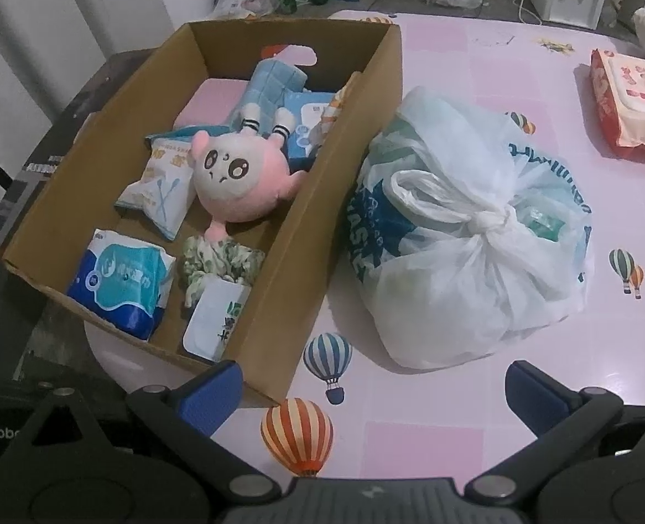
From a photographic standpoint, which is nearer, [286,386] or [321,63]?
[286,386]

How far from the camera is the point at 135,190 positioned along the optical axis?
44.1 centimetres

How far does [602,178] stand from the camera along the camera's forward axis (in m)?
0.400

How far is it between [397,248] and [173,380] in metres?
0.214

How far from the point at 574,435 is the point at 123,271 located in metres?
0.387

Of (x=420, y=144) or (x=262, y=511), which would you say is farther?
(x=420, y=144)

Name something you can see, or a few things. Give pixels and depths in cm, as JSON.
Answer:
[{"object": "blue wipes pack", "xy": [124, 279], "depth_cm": 36.3}, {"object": "pink plush doll", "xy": [240, 174], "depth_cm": 37.7}, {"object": "white tissue pack", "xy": [215, 321], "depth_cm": 33.2}, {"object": "pink table", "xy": [477, 440], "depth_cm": 28.9}, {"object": "cardboard box", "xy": [311, 240], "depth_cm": 31.4}, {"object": "tied white plastic bag", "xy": [469, 240], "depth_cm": 27.9}]

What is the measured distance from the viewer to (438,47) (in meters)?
0.556

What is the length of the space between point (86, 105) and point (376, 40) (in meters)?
0.577

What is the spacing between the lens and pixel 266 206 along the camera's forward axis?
399mm

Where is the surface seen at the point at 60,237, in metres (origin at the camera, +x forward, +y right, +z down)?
(0.383, -0.287, -0.030)

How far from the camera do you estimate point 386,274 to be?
0.290 meters

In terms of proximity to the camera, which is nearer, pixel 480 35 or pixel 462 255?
pixel 462 255

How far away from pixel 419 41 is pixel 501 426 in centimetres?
55.3

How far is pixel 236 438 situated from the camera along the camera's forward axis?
12.38 inches

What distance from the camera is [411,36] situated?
57.4cm

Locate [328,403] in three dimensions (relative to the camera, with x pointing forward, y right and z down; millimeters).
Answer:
(320, 3, 114)

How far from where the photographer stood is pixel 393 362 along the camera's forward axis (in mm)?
332
